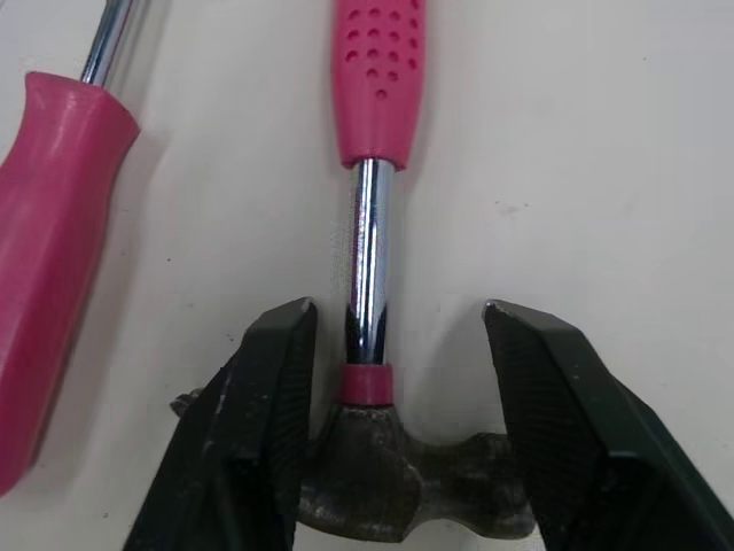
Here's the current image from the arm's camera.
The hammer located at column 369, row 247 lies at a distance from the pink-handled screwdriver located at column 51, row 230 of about 0.060 m.
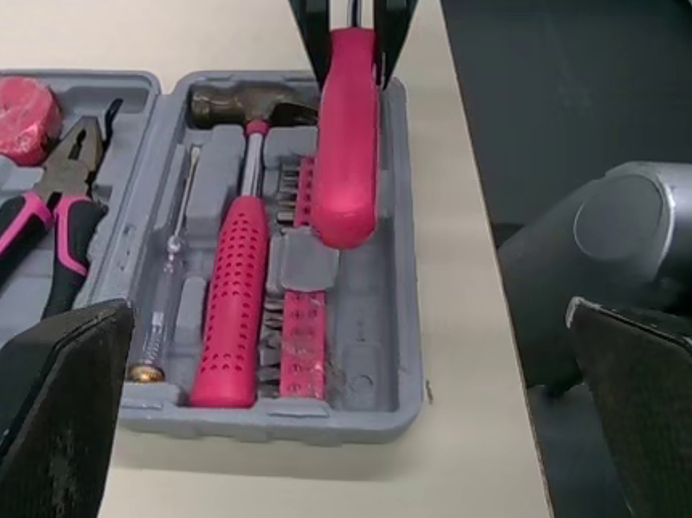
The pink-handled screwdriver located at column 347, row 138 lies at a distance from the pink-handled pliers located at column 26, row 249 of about 0.176 m.
